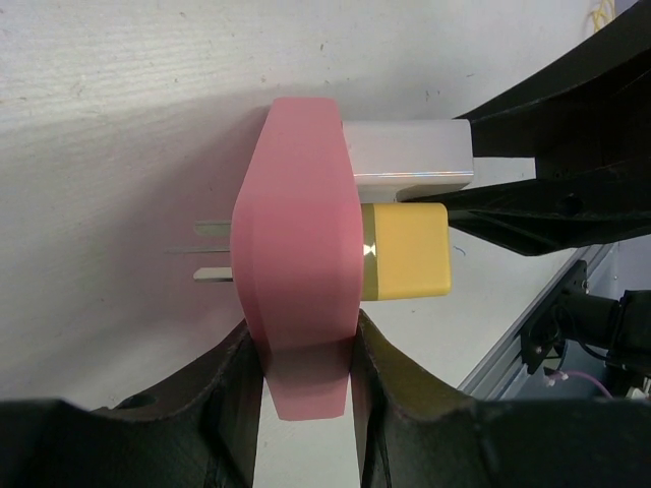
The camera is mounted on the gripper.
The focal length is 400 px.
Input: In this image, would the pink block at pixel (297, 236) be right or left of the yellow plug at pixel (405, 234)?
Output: left
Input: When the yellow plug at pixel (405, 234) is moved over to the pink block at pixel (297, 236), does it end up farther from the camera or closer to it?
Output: closer
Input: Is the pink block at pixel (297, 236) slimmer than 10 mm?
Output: no
